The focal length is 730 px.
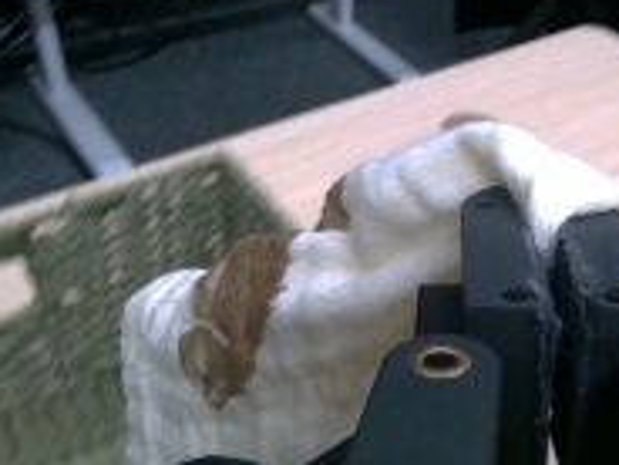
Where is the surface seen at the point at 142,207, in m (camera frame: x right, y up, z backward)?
(-0.072, 0.012, -0.349)

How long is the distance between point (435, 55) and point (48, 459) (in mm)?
1762

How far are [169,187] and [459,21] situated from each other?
60.84 inches

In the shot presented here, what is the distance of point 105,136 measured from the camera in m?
1.672

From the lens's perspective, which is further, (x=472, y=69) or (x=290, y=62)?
(x=290, y=62)

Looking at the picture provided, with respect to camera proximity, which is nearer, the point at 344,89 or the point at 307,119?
the point at 307,119

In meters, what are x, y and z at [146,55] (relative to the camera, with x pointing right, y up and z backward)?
(-0.403, 0.454, -1.974)

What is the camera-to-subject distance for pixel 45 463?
37.1 centimetres

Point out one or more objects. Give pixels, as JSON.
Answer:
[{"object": "cloth", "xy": [328, 284]}]

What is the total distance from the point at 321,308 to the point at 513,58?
58.3cm

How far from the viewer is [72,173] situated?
1.687 m

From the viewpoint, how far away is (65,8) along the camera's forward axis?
6.426ft

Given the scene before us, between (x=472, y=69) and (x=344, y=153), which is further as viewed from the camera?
(x=472, y=69)

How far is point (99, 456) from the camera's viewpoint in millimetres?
372

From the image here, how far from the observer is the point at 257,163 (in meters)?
0.540

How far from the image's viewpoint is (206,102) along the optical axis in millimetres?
1813

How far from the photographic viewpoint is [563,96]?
2.014 feet

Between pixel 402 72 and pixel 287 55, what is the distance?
32.2cm
